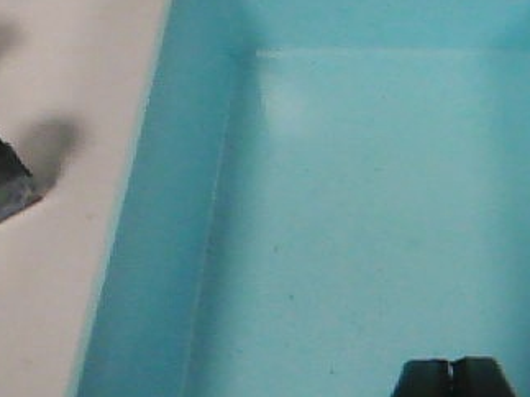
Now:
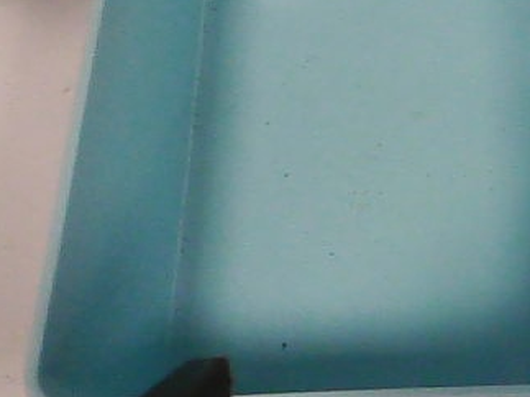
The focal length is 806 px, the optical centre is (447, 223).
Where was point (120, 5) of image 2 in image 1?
[151, 143]
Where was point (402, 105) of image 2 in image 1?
[401, 234]
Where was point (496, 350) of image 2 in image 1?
out of view
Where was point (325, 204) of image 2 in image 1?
[327, 324]
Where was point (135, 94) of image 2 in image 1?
[158, 221]
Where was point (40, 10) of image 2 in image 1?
[72, 145]
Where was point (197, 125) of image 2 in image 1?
[211, 250]
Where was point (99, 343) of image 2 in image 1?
out of view
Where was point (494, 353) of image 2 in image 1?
out of view
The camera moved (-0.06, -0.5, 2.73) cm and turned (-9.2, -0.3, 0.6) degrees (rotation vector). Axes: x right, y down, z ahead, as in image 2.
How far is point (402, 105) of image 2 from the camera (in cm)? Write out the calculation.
In image 1: (401, 234)
Lens distortion: small
With the camera's turn undone = (401, 234) rotated by (9.2, 0.3, -0.6) degrees = (404, 104)
Shift in x = 404 - 402 = 2 px, too small to triangulate
Estimated depth: about 39.6 cm
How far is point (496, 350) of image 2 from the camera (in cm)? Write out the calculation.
In image 1: out of view, so can't triangulate
Estimated depth: about 34.6 cm
